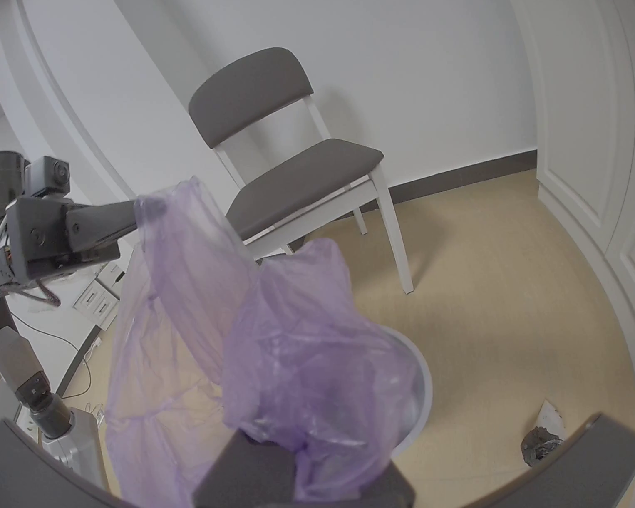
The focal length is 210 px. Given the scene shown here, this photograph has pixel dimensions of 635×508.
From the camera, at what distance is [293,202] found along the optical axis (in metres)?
0.387

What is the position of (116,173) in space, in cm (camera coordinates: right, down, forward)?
(-100.3, -40.9, 77.0)

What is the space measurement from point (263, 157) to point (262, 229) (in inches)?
26.98

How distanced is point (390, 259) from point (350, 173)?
1.548 feet

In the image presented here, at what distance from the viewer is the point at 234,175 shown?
68.8cm

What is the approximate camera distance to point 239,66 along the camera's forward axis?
50.0cm

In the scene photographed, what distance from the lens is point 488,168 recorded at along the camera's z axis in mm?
769

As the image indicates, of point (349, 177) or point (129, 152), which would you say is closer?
point (349, 177)

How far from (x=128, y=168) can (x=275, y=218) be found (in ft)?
3.085

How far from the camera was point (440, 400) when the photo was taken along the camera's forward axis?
1.286ft

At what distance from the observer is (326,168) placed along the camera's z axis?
0.423 meters

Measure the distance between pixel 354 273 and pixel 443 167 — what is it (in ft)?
1.991

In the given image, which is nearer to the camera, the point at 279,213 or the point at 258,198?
the point at 279,213

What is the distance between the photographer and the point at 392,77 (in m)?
0.628

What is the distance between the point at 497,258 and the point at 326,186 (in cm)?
58.7

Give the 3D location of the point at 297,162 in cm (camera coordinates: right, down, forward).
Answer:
(-5.5, -26.0, 58.1)

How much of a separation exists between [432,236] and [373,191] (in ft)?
1.480

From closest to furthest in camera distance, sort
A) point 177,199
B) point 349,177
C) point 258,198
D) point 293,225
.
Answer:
point 177,199, point 349,177, point 293,225, point 258,198

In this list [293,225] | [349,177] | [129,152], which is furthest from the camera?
[129,152]

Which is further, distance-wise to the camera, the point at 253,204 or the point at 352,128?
the point at 352,128

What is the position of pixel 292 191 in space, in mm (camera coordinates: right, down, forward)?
(-48, -123, 414)

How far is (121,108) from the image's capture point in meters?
0.540

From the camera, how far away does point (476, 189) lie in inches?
31.66
